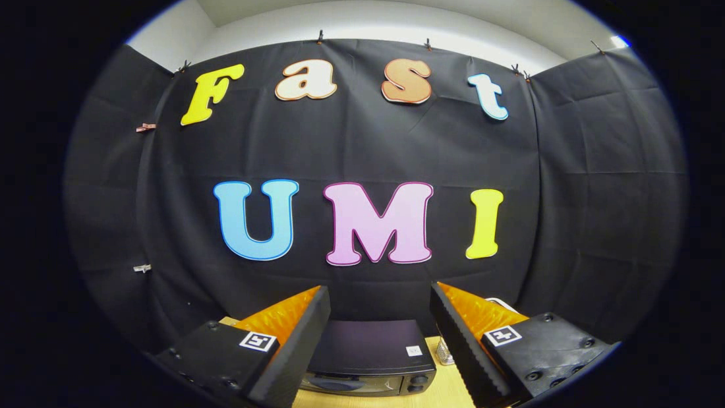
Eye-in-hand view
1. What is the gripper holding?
nothing
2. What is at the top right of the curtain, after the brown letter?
a blue letter t
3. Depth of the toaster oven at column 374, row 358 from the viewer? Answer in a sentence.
In camera coordinates, the toaster oven at column 374, row 358 has a depth of 32.4 cm.
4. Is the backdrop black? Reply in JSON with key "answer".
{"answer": "yes"}
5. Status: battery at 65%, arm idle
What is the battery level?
65%
